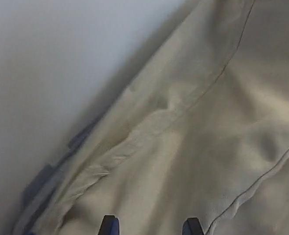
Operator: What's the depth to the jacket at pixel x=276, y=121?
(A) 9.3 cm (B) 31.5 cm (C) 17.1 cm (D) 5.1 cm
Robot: C
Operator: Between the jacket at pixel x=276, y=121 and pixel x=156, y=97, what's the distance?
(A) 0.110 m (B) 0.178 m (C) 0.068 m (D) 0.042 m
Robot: A
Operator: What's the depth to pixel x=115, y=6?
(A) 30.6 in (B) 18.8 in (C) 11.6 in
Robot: C
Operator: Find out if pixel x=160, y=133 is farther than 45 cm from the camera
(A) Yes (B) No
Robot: B
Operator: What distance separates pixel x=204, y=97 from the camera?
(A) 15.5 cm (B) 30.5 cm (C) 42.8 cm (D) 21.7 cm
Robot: D
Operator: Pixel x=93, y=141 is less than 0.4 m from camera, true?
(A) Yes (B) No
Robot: A
